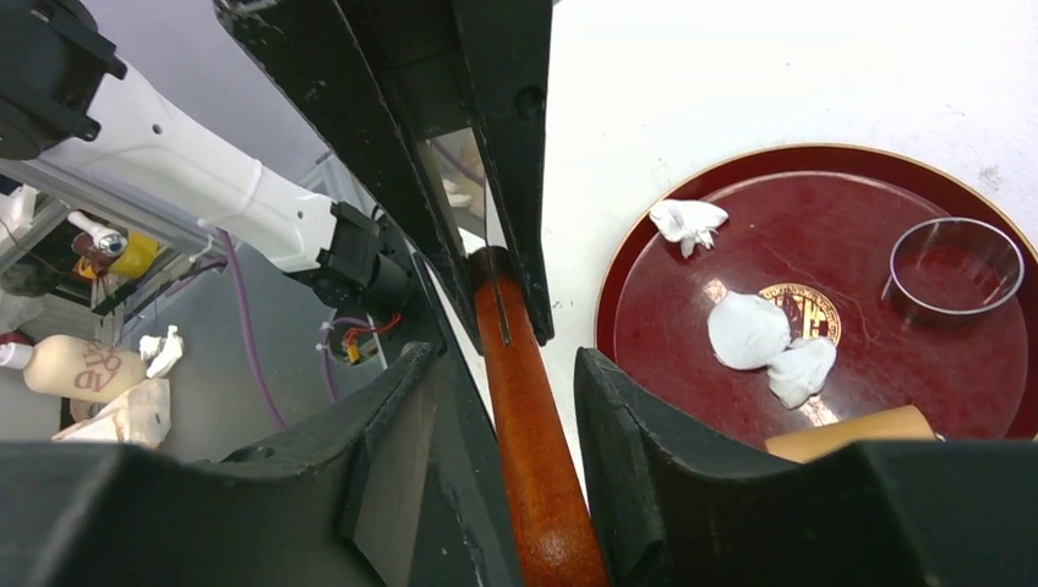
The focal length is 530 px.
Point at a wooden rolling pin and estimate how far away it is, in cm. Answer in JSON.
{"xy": [560, 557], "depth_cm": 8.9}
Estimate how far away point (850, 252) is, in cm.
41.2
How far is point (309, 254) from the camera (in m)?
0.456
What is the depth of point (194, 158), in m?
0.370
